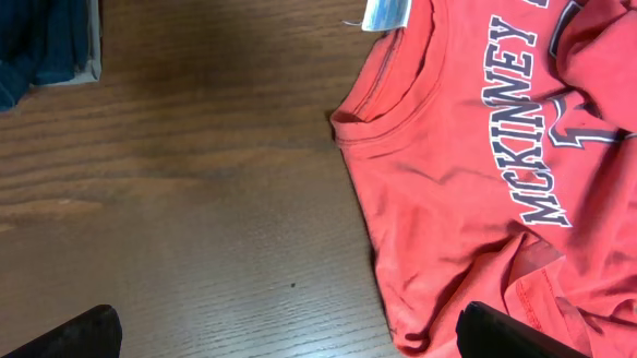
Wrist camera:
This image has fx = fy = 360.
Query: How far forward until the jaws are level with the red T-shirt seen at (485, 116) in meters? Number only.
Result: 0.218
Query: From the gripper's perspective, how far above or below its aim is the red T-shirt in meters?
Result: 0.004 up
Query: lateral offset of the red T-shirt from the end effector's fingertips. In meters, please.
Result: 0.161 right
